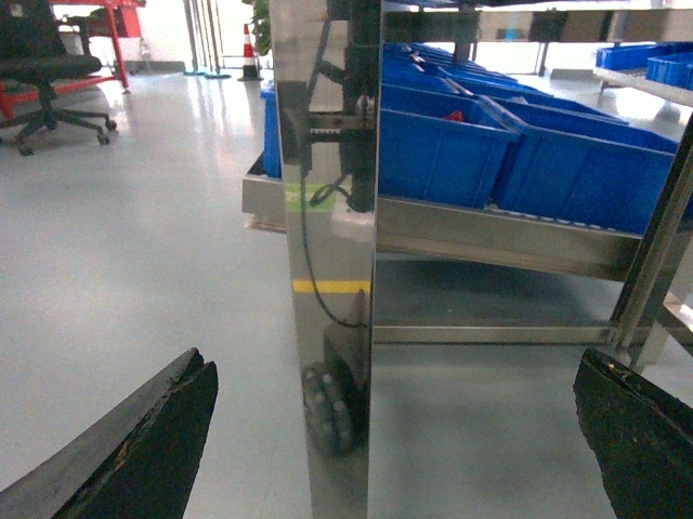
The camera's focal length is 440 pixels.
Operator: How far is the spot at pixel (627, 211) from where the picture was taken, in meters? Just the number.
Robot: 0.894
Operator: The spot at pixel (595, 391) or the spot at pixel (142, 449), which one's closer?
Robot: spot at pixel (142, 449)
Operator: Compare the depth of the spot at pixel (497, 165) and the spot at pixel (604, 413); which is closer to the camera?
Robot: spot at pixel (604, 413)
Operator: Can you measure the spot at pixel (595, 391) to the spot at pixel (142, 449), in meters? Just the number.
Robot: 0.088
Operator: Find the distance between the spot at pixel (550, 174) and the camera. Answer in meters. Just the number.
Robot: 0.851
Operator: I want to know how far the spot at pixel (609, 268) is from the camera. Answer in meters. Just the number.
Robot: 0.896
